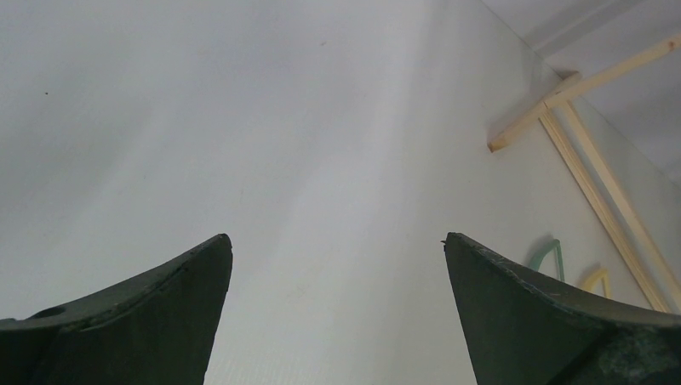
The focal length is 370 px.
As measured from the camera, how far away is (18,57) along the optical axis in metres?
0.222

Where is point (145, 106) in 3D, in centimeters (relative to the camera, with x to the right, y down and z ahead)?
(-13.4, -5.9, 25.1)

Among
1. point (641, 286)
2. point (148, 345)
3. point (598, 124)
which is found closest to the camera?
point (148, 345)

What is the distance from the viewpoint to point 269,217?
0.274 m

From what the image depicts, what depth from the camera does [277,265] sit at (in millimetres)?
266

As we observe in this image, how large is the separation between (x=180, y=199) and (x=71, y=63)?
111mm

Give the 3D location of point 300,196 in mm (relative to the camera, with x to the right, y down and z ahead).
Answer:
(-32, 3, 291)

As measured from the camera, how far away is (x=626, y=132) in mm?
631

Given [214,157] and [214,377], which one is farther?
[214,157]

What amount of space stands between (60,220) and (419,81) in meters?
0.344

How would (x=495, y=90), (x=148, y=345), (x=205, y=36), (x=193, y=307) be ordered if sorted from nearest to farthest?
(x=148, y=345), (x=193, y=307), (x=205, y=36), (x=495, y=90)

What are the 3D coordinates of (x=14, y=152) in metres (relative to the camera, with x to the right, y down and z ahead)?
(-0.187, -0.023, 0.208)

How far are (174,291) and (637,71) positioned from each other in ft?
2.254

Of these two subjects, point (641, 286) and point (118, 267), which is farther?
point (641, 286)

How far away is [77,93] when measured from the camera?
233 millimetres

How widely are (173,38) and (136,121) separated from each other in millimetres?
75

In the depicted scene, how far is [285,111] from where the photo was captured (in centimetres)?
30.6

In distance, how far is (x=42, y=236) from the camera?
20.3 centimetres

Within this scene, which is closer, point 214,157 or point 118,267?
point 118,267

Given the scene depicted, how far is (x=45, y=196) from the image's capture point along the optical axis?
0.687ft

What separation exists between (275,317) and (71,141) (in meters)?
0.171

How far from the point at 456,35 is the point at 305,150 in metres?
0.290

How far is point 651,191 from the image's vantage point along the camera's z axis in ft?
2.091
